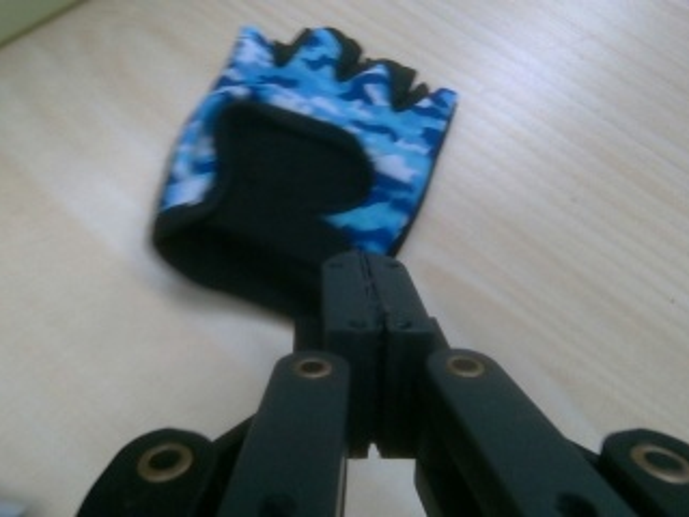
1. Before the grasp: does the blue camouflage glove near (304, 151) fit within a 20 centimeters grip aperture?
yes
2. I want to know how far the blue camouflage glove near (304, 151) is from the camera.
about 17 centimeters
